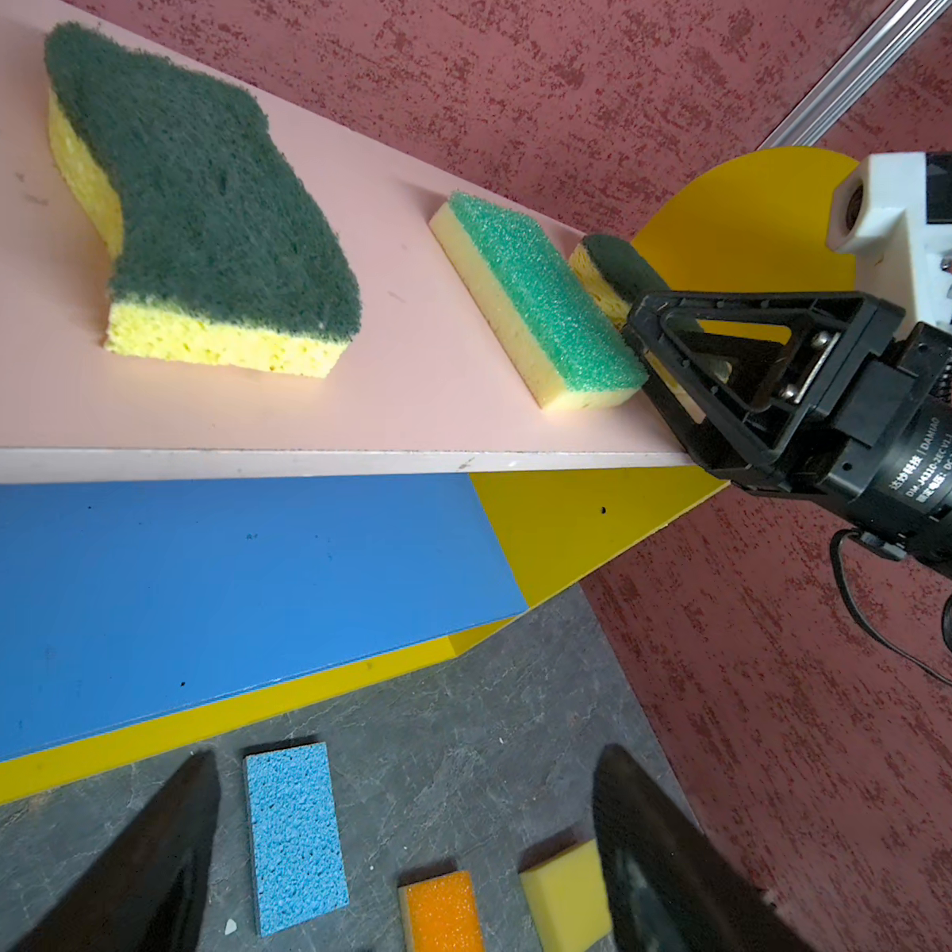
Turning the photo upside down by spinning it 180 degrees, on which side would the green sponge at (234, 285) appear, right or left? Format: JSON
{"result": "right"}
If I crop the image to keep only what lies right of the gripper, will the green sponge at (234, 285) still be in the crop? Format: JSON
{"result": "no"}
